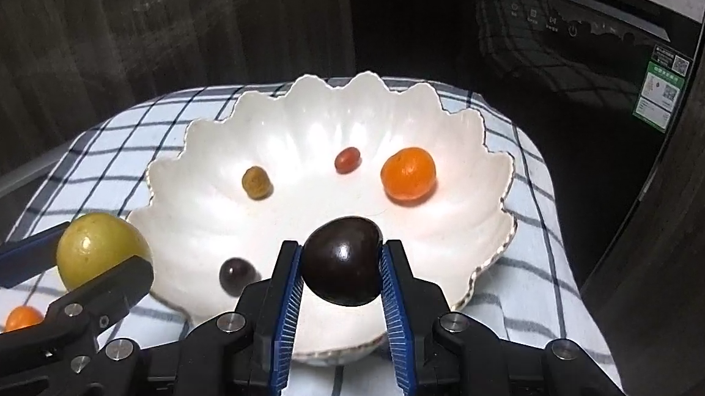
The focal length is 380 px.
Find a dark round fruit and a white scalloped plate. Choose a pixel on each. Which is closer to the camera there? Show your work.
Dark round fruit: pixel (340, 256), depth ≈ 11.1 cm
White scalloped plate: pixel (200, 220), depth ≈ 30.7 cm
Depths: 11.1 < 30.7
Closer to the camera: dark round fruit
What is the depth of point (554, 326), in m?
0.203
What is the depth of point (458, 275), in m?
0.223
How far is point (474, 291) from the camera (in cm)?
23.5
